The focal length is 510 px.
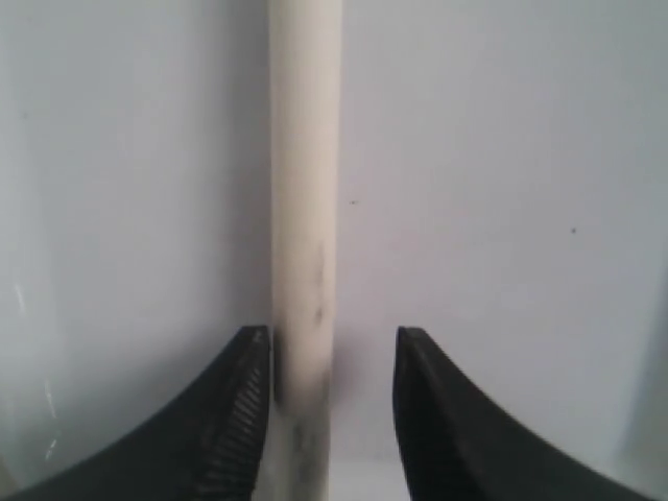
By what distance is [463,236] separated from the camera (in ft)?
0.42

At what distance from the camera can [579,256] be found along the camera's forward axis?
0.13 meters

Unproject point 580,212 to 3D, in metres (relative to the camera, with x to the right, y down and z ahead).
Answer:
(0.061, -0.004, 0.126)

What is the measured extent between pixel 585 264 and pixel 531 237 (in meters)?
0.02

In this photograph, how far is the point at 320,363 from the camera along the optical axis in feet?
0.41

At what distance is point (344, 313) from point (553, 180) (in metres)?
0.06

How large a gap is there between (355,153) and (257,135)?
0.02 m

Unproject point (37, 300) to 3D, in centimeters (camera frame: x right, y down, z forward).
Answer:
(-7.7, 1.9, 13.6)

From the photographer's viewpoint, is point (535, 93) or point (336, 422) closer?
point (535, 93)

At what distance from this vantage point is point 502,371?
142mm

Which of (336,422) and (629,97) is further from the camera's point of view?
(336,422)

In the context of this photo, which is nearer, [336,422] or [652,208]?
[652,208]

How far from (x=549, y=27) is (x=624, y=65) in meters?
0.02

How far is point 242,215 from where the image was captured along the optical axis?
0.421ft

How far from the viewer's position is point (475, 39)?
11.3cm

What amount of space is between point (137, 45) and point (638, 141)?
0.380ft

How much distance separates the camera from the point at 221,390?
8.6cm

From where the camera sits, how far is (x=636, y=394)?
0.14m

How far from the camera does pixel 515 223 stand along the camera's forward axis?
0.13 metres

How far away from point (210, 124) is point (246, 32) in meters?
0.02

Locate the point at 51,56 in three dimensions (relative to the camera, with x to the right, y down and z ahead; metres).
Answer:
(-0.063, -0.038, 0.117)
